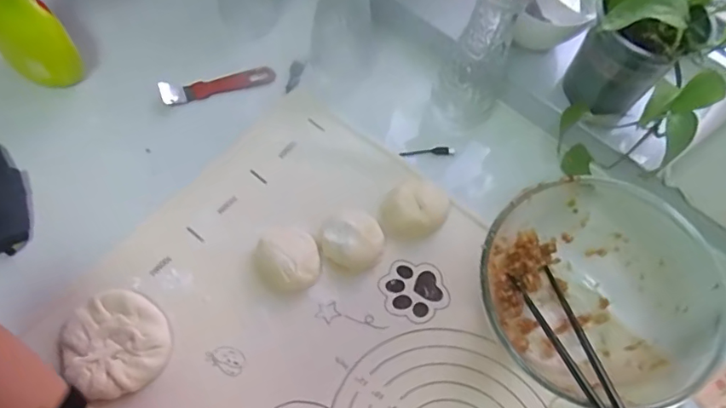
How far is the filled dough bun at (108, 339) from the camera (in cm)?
46.7
